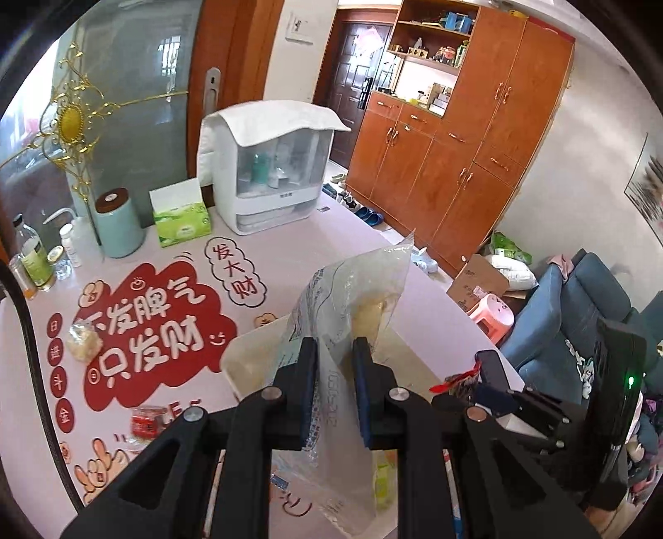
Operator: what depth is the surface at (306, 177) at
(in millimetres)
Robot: I'd estimate 573 millimetres.
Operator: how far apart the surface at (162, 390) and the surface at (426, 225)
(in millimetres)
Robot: Best guess: 1979 millimetres.
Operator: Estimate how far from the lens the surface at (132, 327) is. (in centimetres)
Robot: It's about 35.2 centimetres away.
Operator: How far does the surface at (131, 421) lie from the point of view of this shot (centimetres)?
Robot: About 24.6 centimetres from the camera.
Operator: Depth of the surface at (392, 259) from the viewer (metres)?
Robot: The camera is 0.129 metres from the surface at (392, 259).
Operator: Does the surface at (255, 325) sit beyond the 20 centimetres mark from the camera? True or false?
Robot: true
